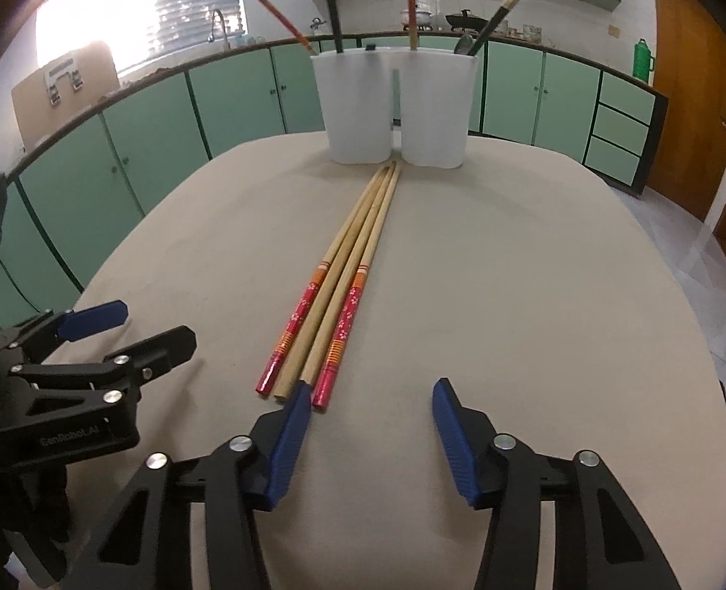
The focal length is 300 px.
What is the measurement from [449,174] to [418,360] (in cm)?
20.0

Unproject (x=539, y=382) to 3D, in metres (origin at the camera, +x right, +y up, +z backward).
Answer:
(0.082, -0.040, -0.117)

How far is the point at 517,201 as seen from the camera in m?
0.222

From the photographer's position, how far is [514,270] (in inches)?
6.55

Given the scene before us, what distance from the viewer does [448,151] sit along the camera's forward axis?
256 millimetres

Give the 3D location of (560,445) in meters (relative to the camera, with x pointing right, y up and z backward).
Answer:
(0.085, -0.064, -0.095)

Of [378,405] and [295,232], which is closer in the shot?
[378,405]

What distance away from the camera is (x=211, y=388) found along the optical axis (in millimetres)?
130

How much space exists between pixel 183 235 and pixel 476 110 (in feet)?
6.635

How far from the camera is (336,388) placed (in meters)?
0.127

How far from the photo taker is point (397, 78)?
0.216m

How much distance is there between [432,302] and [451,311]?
0.011 metres

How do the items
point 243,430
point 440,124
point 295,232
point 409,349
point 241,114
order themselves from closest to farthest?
point 243,430 < point 409,349 < point 295,232 < point 440,124 < point 241,114

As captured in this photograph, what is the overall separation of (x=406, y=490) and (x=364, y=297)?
0.100 m

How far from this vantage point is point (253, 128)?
132.7 cm

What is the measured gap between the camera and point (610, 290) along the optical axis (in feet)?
0.486

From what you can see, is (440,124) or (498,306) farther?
(440,124)

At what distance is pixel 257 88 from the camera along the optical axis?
1204mm

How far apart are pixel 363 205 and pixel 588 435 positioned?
20.8cm

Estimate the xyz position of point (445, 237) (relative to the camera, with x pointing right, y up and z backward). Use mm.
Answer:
(55, 39, -192)

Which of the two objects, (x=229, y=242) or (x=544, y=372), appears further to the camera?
(x=229, y=242)

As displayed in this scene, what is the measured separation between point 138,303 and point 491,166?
349 millimetres

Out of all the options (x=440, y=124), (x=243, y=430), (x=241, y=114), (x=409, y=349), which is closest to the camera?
(x=243, y=430)
